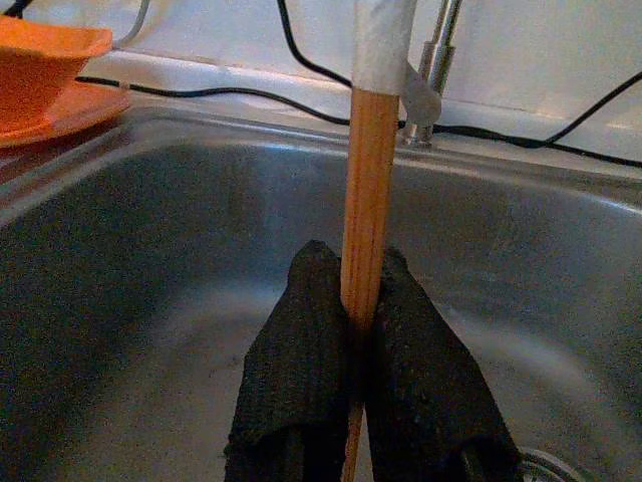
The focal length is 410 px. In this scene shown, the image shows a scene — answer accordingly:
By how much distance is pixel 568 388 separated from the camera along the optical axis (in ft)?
1.206

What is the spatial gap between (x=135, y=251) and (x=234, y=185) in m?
0.097

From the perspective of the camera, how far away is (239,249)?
1.222ft

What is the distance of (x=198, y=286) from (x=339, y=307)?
1.034 ft

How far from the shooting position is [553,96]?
16.24 inches

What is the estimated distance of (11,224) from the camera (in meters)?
0.197

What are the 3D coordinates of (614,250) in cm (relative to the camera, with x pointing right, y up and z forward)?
(25.1, -1.4, 34.0)

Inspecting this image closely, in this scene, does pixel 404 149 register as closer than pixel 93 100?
No

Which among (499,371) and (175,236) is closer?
(175,236)

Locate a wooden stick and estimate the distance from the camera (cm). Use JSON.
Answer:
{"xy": [366, 200], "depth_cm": 6.9}

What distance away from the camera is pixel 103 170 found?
0.264m

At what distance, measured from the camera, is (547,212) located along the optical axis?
1.161 feet

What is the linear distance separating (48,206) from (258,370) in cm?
21.5

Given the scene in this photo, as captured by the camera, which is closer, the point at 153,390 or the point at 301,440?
the point at 301,440

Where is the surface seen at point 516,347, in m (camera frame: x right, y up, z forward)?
(0.195, -0.113, 0.397)

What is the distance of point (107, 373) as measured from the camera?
11.25 inches

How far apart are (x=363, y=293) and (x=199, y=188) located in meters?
0.284

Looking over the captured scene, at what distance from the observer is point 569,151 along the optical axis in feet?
1.367
